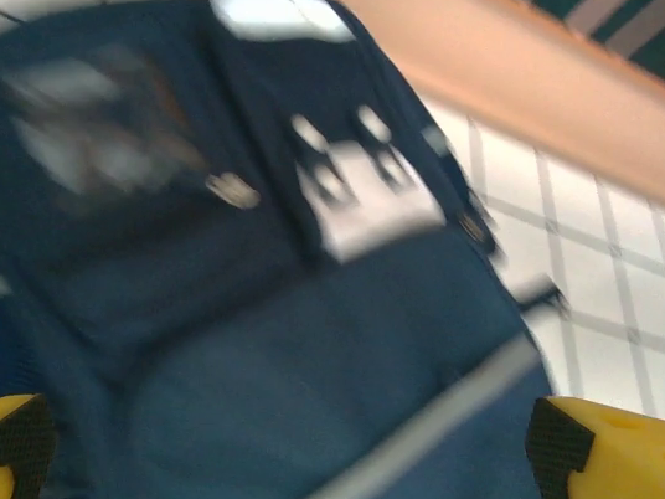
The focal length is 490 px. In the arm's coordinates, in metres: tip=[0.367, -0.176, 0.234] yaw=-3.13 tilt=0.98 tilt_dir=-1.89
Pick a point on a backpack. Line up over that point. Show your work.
Backpack: pixel (261, 314)
Going straight down, the gripper lands at: (137, 451)
Error right in the image ≈ 0.053 m
Error up in the image ≈ 0.066 m
Image right, in the arm's axes = (cos(yaw), sin(yaw)) = (cos(-3.13), sin(-3.13)) = (-1.000, -0.012)
Image up, in the arm's axes = (-sin(yaw), cos(yaw)) = (0.012, -1.000)
Move = error right × image right + error up × image up = 0.053 × (-1.000, -0.012) + 0.066 × (0.012, -1.000) = (-0.052, -0.067) m
Goal = tip + move = (0.367, -0.176) + (-0.052, -0.067) = (0.315, -0.243) m
Distance to move = √((-0.052)² + (-0.067)²) = 0.085 m
Lined up before moving (within 0.02 m)? 0.085 ≥ 0.02, so no
